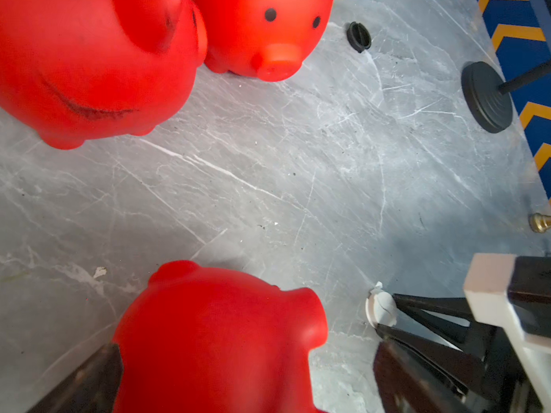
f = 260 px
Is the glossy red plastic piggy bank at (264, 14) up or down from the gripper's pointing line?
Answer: up
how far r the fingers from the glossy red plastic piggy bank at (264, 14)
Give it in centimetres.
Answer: roughly 17.7 cm
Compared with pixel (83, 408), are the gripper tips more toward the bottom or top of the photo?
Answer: top
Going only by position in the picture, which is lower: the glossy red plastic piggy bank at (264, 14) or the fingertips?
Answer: the fingertips
